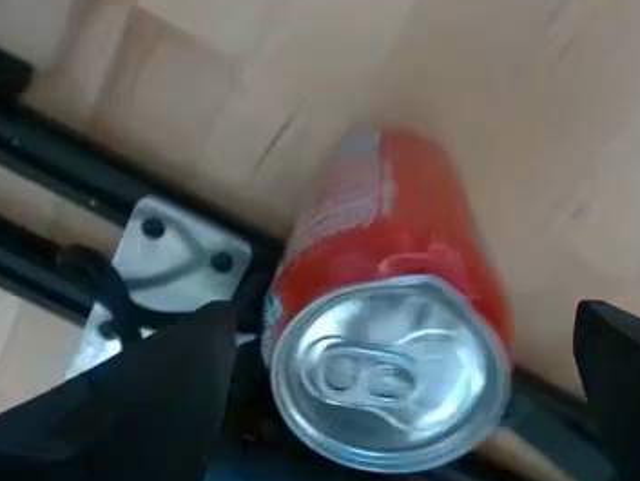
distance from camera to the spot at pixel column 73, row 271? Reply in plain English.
The camera's distance to the spot at pixel column 73, row 271 comes out to 26.8 cm.
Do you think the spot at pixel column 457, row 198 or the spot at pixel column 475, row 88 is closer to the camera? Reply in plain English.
Comparing how far the spot at pixel column 457, row 198 and the spot at pixel column 475, row 88 are from the camera, the nearer is the spot at pixel column 457, row 198.
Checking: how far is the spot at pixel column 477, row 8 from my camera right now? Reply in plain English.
In this image, the depth of the spot at pixel column 477, row 8 is roughly 21.8 cm.
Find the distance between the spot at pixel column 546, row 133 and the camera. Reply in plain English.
The depth of the spot at pixel column 546, row 133 is 23.6 cm.
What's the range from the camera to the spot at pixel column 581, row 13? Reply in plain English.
Along the camera's viewing axis, the spot at pixel column 581, row 13 is 21.5 cm out.
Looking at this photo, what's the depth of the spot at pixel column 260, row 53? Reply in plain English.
In camera coordinates, the spot at pixel column 260, row 53 has a depth of 23.4 cm.
